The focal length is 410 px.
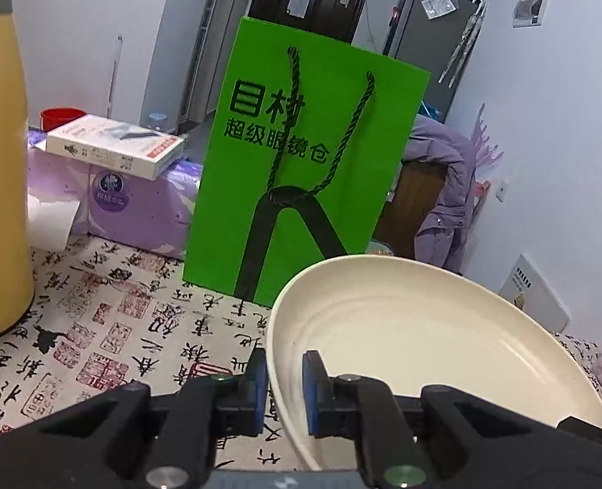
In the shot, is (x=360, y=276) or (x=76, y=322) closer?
(x=360, y=276)

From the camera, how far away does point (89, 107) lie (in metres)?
2.44

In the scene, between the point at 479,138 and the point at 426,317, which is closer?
the point at 426,317

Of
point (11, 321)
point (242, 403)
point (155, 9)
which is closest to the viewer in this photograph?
point (242, 403)

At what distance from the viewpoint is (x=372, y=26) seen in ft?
13.60

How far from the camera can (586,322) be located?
1.00 metres

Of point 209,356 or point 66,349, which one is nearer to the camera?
point 66,349

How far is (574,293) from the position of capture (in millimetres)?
1092

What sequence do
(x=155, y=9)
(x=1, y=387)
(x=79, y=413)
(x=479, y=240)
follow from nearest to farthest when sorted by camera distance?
(x=79, y=413) < (x=1, y=387) < (x=479, y=240) < (x=155, y=9)

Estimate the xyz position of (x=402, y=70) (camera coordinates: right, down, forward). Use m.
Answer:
(0.090, -0.153, 0.328)

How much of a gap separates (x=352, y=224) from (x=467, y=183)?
2.613 ft

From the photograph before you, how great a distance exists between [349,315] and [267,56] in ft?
0.79

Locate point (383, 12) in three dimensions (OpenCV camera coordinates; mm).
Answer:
(953, -2659, 4048)

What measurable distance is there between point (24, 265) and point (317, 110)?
0.968 ft

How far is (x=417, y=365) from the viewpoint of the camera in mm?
207

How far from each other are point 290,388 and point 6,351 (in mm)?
264

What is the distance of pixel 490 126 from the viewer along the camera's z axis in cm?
204.0

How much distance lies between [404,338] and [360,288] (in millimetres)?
39

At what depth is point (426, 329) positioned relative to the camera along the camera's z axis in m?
0.23

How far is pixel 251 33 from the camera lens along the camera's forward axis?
32.4cm

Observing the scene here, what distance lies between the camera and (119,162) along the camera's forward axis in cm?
37.7

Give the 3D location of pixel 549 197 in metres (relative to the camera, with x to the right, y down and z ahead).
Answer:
(0.976, -0.193, 1.376)

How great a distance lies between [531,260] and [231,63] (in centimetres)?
144.3
